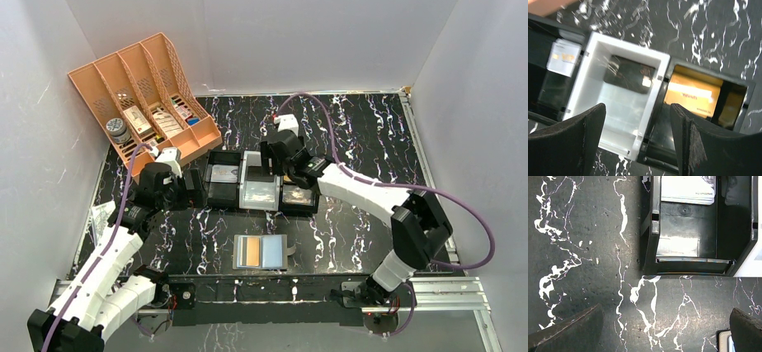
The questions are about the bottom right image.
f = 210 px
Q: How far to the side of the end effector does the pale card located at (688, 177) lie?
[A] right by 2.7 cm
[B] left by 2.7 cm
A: A
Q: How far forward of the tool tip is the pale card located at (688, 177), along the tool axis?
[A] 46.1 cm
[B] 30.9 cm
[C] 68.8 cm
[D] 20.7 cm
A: D
